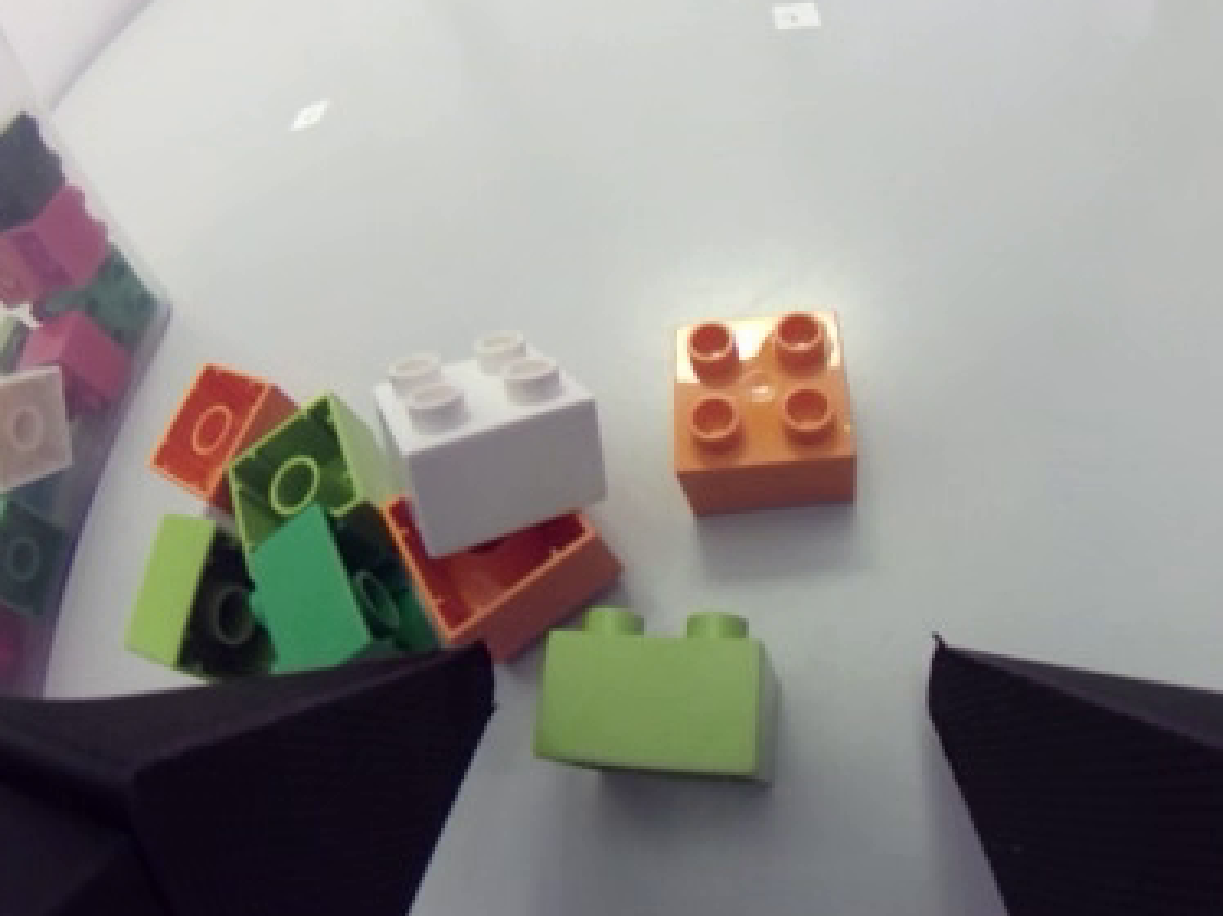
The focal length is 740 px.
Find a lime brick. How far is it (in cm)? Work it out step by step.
Position in the image: (658, 698)
Edges: (540, 684), (772, 699)
Apparent size = √((772 - 540)² + (699 - 684)²) = 232 px
Real size ≈ 3.3 cm
Distance = focal length × real size / apparent size = 740 × 3.3 / 232 = 10.5 cm
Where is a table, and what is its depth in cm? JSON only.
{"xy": [1169, 328], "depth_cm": 14.5}
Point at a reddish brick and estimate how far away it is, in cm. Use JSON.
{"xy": [511, 577], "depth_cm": 12.6}
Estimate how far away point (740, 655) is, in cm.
10.0
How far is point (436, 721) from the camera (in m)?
0.091
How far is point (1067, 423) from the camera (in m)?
0.140
